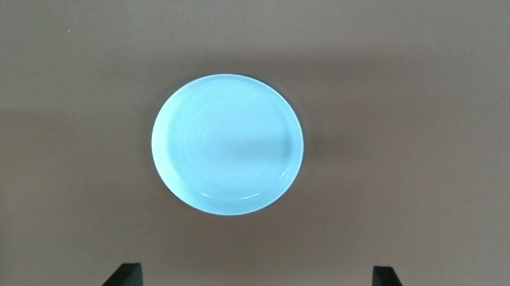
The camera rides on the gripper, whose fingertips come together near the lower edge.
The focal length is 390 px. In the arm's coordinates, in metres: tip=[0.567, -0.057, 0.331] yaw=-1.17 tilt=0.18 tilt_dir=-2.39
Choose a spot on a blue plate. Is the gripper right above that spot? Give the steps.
Blue plate: pixel (228, 143)
Spot straight below the gripper: (258, 106)
Gap right in the image ≈ -0.039 m
Gap up in the image ≈ -0.046 m
Image right, in the arm's axes = (cos(yaw), sin(yaw)) = (cos(-1.17), sin(-1.17)) = (0.390, -0.921)
Image up, in the arm's axes = (-sin(yaw), cos(yaw)) = (0.921, 0.390)
Move = gap right × image right + gap up × image up = -0.039 × (0.390, -0.921) + (-0.046) × (0.921, 0.390) = (-0.058, 0.018) m
New position = tip + move = (0.567, -0.057) + (-0.058, 0.018) = (0.509, -0.039) m
Distance to move = √((-0.058)² + 0.018²) = 0.061 m
Lined up (within 0.02 m)? 0.061 ≥ 0.02, so no
